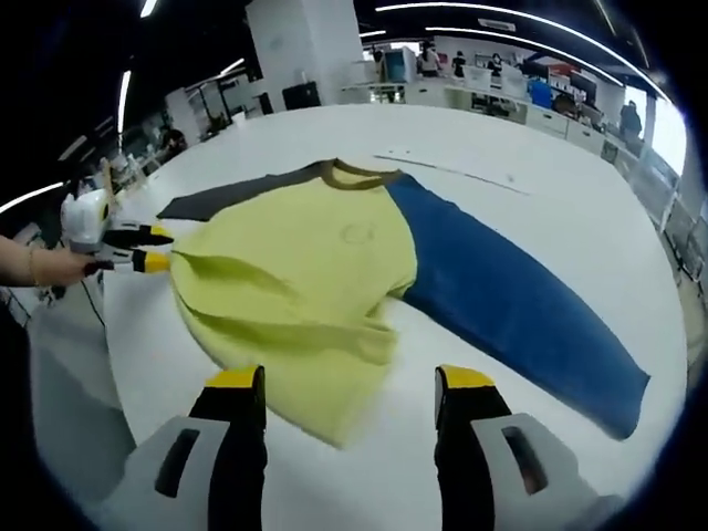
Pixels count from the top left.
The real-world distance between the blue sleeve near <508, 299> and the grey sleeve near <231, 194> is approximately 0.47 m.
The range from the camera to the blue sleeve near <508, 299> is 0.17 m.
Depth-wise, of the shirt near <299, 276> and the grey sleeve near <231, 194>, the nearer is the shirt.
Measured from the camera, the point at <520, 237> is 0.22 m away.
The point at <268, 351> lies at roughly 0.17 m from the camera.
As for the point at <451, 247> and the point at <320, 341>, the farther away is the point at <451, 247>.
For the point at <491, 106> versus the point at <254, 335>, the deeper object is the point at <491, 106>.
